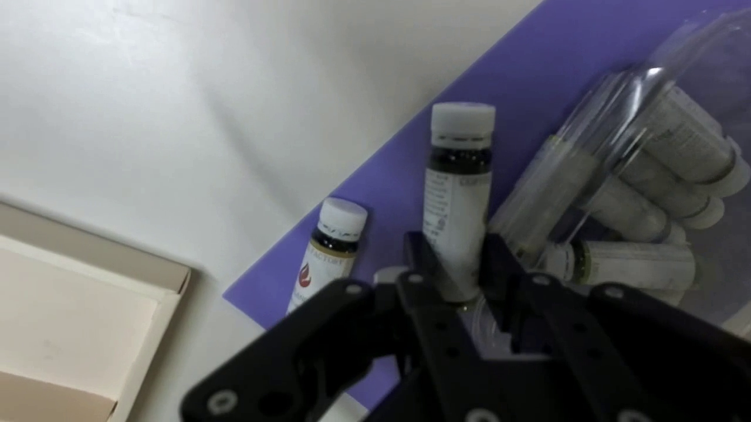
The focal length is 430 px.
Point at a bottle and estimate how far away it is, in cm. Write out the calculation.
Pixel: (335, 238)
Edges: (305, 253), (351, 268)
Span in the image = √((351 − 305)² + (268 − 253)²) = 48 px
Real span ≈ 2.4 cm
Distance from the camera = focal length × real span / span in the image = 430 × 2.4 / 48 = 21.5 cm
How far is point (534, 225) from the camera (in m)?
0.210
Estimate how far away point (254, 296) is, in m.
0.225
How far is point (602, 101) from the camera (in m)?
0.198
